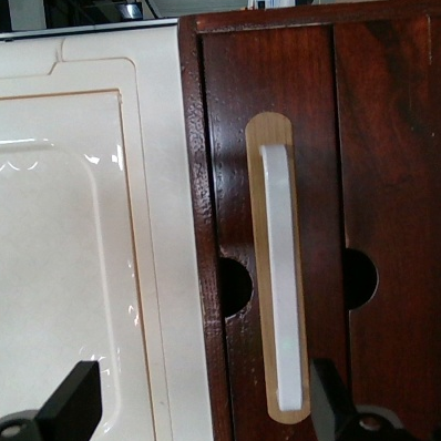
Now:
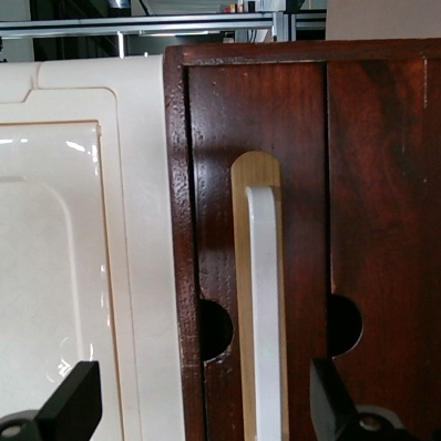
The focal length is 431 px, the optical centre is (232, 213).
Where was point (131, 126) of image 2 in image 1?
[150, 93]
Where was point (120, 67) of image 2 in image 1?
[138, 38]
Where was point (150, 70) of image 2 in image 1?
[166, 39]
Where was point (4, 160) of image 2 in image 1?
[33, 129]
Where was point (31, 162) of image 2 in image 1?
[58, 131]
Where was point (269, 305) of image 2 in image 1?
[286, 254]
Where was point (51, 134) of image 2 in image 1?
[76, 104]
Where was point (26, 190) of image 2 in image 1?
[53, 157]
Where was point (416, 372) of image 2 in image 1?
[431, 325]
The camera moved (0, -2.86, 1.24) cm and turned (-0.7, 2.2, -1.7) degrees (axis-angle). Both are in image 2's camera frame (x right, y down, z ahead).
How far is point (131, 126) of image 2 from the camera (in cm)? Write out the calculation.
In image 1: (150, 93)
Lens distortion: small
With the camera's turn undone = (150, 93) rotated by (0.7, -2.2, 1.7) degrees = (136, 84)
Shift in y = 84 - 126 = -42 px
Pixels from centre = 84 - 213 = -129 px
Depth = (focal length * move down - pixels from centre * move ahead) / shift = (431 * (-2.86) - (-129) * 1.24) / (-42) = (-1232.66 - (-159.96)) / (-42) = -1072.7 / (-42) = 25.5 cm
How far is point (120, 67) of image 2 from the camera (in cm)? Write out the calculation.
In image 1: (138, 38)
Lens distortion: small
With the camera's turn undone = (138, 38) rotated by (0.7, -2.2, 1.7) degrees = (125, 27)
Shift in y = 27 - 67 = -40 px
Pixels from centre = 27 - 213 = -186 px
Depth = (focal length * move down - pixels from centre * move ahead) / shift = (431 * (-2.86) - (-186) * 1.24) / (-40) = (-1232.66 - (-230.64)) / (-40) = -1002.02 / (-40) = 25.1 cm
